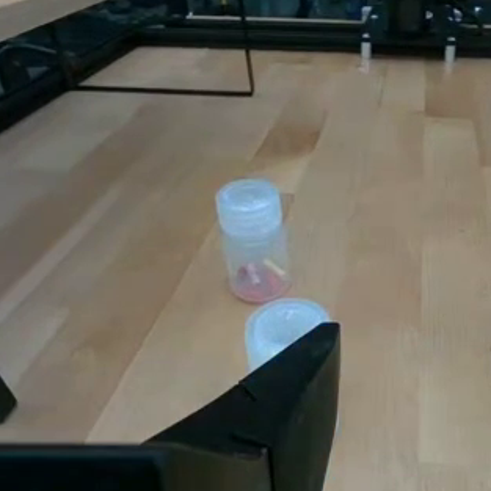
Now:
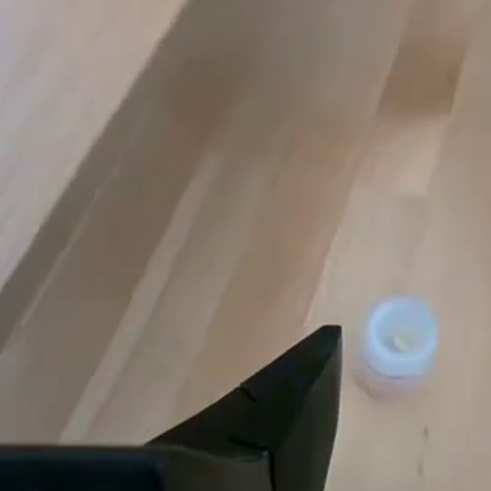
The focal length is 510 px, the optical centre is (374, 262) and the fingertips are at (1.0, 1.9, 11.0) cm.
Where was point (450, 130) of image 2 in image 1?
[314, 160]
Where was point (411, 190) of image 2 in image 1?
[283, 191]
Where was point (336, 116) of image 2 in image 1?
[221, 159]
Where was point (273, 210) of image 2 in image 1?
[164, 211]
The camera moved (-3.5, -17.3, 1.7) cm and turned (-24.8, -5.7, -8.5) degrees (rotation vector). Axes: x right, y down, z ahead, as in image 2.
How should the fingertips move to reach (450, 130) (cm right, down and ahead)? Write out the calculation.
Same point in image 1: (314, 160)
Lens distortion: small
Without the rotation = (314, 160) rotated by (24.8, 5.7, 8.5) degrees = (396, -114)
Shift in y = -114 - 130 = -244 px
Pixels from centre = -114 - 262 = -376 px
Depth = (focal length · move down - pixels from centre · move ahead) / shift = (510 · (-17.3) - (-376) · 1.7) / (-244) = (-8823 - (-639.2)) / (-244) = -8183.8 / (-244) = 33.5 cm
Right of the camera = (x - centre x) · depth / focal length = (450 - 374) · 33.5 / 510 = 5.0 cm
Down from the camera = (y - centre y) · depth / focal length = (130 - 262) · 33.5 / 510 = -8.7 cm
From the fingertips = (right, down, depth) - fingertips = (5.0, -8.7, 33.5) - (1.0, 1.9, 11.0) = (4.0, -10.6, 22.5) cm
Between the fingers? no
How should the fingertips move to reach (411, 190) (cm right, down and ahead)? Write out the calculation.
Same point in image 1: (283, 191)
Lens distortion: small
Without the rotation = (283, 191) rotated by (24.8, 5.7, 8.5) degrees = (355, -74)
Shift in y = -74 - 190 = -264 px
Pixels from centre = -74 - 262 = -336 px
Depth = (focal length · move down - pixels from centre · move ahead) / shift = (510 · (-17.3) - (-336) · 1.7) / (-264) = (-8823 - (-571.2)) / (-264) = -8251.8 / (-264) = 31.3 cm
Right of the camera = (x - centre x) · depth / focal length = (411 - 374) · 31.3 / 510 = 2.3 cm
Down from the camera = (y - centre y) · depth / focal length = (190 - 262) · 31.3 / 510 = -4.4 cm
From the fingertips = (right, down, depth) - fingertips = (2.3, -4.4, 31.3) - (1.0, 1.9, 11.0) = (1.3, -6.3, 20.3) cm
Between the fingers? no
